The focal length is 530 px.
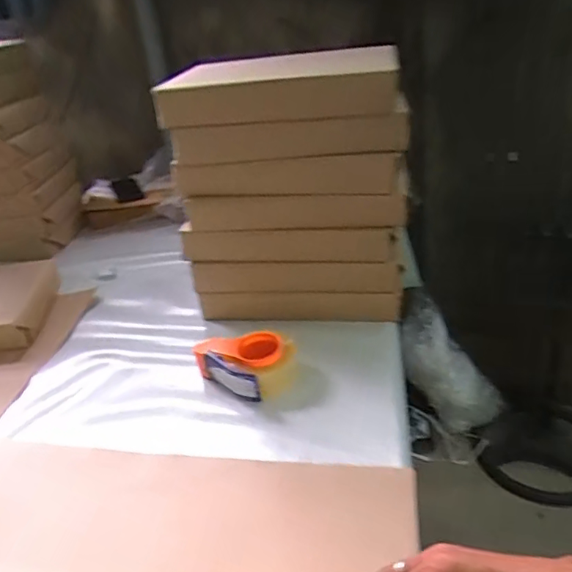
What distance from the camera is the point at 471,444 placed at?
184.5cm

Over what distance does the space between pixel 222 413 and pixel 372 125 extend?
523 mm

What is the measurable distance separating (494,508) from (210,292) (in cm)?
121.7

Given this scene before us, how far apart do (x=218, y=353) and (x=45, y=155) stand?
803 millimetres

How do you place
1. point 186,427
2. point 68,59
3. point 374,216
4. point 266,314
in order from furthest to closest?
point 68,59, point 266,314, point 374,216, point 186,427

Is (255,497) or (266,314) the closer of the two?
(255,497)

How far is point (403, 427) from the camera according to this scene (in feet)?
2.723

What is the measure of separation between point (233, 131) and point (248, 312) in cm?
35.7

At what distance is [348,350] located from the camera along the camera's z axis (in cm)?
93.5

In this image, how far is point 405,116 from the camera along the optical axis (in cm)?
84.3

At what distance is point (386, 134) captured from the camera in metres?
0.863

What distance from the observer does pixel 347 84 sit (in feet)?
2.635

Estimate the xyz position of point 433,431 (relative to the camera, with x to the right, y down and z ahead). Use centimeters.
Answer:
(51.5, 50.7, 184.0)

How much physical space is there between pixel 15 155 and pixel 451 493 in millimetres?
1557

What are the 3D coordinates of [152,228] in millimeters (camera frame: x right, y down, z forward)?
(-392, -169, 1555)

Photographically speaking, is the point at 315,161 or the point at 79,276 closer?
the point at 315,161

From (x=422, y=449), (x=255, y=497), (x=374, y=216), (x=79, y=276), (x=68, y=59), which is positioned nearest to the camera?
(x=255, y=497)

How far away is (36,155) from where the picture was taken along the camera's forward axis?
131.8 centimetres

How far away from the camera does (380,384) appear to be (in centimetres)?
89.1

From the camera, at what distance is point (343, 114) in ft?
2.788

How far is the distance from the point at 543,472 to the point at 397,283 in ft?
3.706

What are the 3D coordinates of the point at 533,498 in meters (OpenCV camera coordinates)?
(0.765, 0.656, 1.633)

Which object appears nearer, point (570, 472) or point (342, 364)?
point (342, 364)
